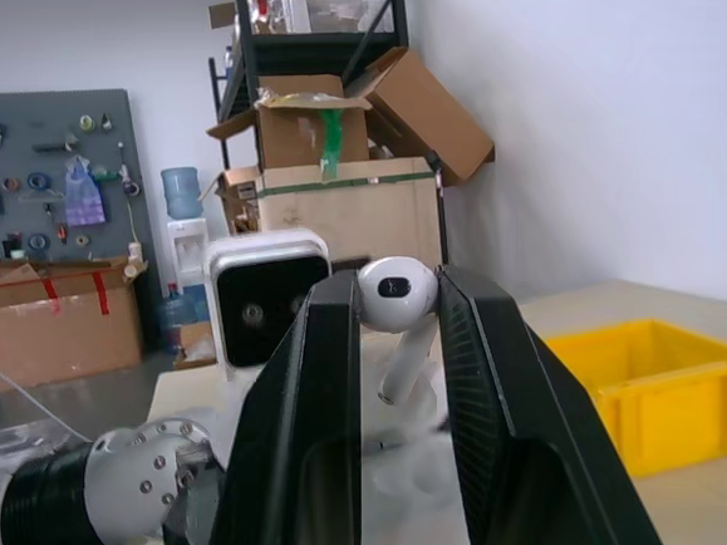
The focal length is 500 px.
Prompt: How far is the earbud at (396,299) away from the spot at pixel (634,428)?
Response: 12.9 inches

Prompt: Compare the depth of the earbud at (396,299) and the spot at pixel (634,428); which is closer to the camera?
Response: The earbud at (396,299)

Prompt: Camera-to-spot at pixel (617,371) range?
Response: 18.3 inches

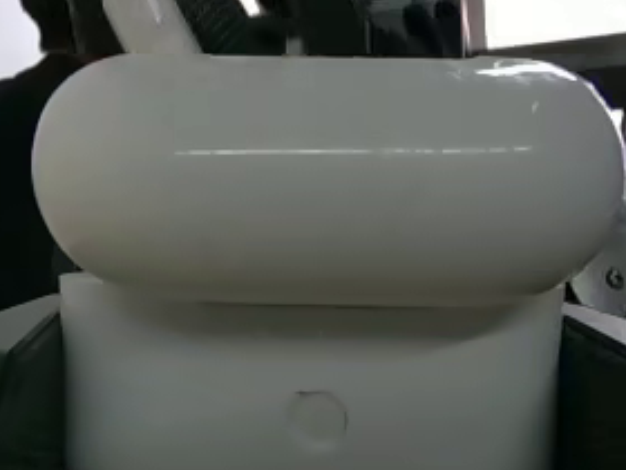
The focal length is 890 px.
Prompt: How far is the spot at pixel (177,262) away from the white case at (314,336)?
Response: 0.6 inches

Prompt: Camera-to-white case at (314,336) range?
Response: 3.3 inches

